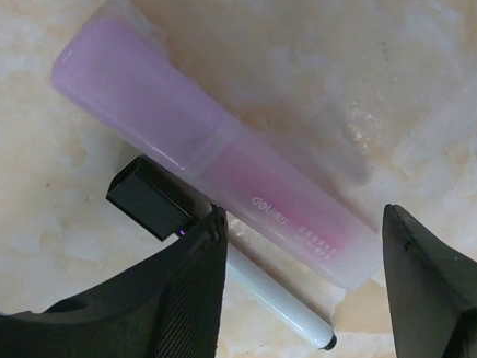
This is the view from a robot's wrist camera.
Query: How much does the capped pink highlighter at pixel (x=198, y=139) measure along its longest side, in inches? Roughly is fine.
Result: That's around 5 inches.
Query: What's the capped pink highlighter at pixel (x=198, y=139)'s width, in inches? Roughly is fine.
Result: 1 inch or so.
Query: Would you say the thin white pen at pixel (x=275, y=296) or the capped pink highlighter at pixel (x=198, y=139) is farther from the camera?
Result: the thin white pen
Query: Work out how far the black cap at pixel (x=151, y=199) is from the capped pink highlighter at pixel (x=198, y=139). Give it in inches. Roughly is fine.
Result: That's roughly 1 inch.
